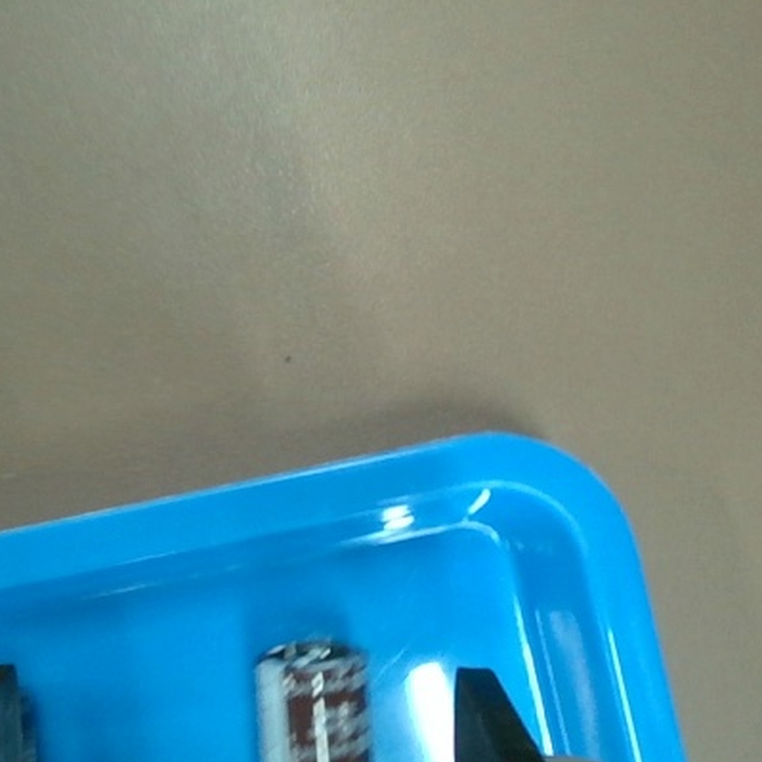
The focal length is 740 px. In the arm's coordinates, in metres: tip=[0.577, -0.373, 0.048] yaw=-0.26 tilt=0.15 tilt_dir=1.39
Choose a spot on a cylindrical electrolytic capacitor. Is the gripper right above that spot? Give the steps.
Cylindrical electrolytic capacitor: pixel (317, 743)
Where the gripper would land: (250, 654)
Error right in the picture ≈ 0.018 m
Error up in the picture ≈ -0.015 m
Picture right, in the arm's axes = (cos(yaw), sin(yaw)) = (cos(-0.26), sin(-0.26)) = (0.966, -0.257)
Picture up, in the arm's axes = (-sin(yaw), cos(yaw)) = (0.257, 0.966)
Move = error right × picture right + error up × picture up = 0.018 × (0.966, -0.257) + (-0.015) × (0.257, 0.966) = (0.014, -0.019) m
New position = tip + move = (0.577, -0.373) + (0.014, -0.019) = (0.591, -0.392) m
Length of the move = √(0.014² + (-0.019)²) = 0.024 m
Lined up (within 0.02 m)? 0.024 ≥ 0.02, so no
